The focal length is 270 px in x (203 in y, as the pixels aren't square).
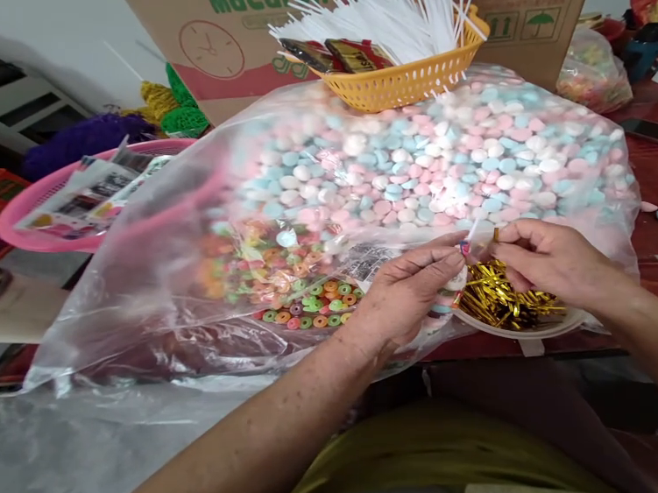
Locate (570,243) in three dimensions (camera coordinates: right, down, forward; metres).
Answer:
(0.175, -0.001, 0.164)

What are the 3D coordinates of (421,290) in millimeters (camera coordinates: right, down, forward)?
(67, 42, 192)

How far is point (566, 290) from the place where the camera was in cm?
16.1

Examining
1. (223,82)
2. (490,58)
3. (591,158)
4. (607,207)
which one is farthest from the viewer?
(223,82)

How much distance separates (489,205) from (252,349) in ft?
1.284

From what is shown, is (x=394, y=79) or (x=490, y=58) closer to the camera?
(x=394, y=79)

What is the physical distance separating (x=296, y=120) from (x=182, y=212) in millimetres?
221

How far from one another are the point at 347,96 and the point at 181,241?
0.330 meters

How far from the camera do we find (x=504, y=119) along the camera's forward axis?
0.313 metres

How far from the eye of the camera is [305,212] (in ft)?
1.210

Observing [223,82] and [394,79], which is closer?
[394,79]

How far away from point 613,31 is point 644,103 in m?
0.322

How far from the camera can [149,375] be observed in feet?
1.188

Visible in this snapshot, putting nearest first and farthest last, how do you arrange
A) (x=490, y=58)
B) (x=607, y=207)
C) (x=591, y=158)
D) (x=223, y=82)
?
(x=607, y=207) < (x=591, y=158) < (x=490, y=58) < (x=223, y=82)

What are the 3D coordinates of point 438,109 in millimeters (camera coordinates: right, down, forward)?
(149, -252, 338)

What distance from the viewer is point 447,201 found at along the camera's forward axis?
360 mm

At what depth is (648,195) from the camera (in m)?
0.324

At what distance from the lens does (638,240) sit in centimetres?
29.3

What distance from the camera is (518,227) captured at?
0.204m

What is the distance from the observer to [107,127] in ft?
5.880

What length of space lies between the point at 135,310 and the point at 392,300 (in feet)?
0.962

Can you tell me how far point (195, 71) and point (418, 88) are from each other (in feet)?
1.454

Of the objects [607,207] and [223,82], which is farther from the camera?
[223,82]
